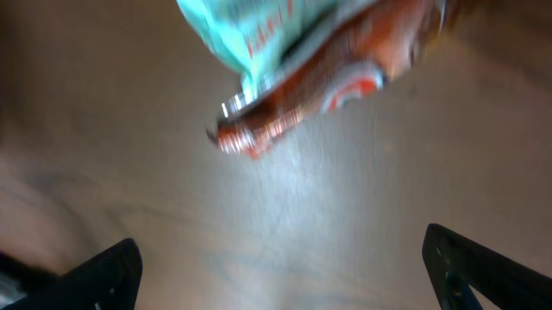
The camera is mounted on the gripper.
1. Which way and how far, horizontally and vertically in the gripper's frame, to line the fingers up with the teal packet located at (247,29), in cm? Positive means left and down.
[+1.3, -7.0]
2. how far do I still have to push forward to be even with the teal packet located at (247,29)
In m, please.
0.074
